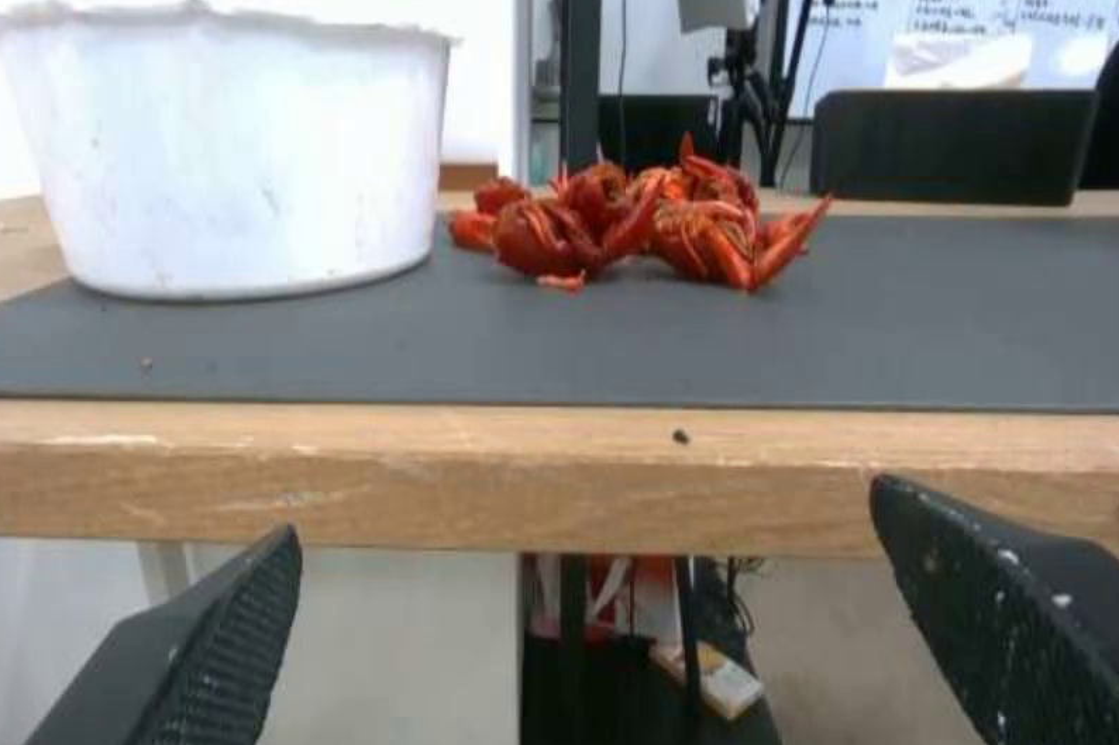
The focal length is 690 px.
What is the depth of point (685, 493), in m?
0.174
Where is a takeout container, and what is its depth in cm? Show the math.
Location: (230, 149)
Endpoints: (31, 147), (439, 147)
Size in pixels = 439 - 31 = 408 px
True size ≈ 17.7 cm
Distance = focal length * true size / size in pixels = 690 * 17.7 / 408 = 29.9 cm
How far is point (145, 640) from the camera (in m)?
0.085
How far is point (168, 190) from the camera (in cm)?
27.9
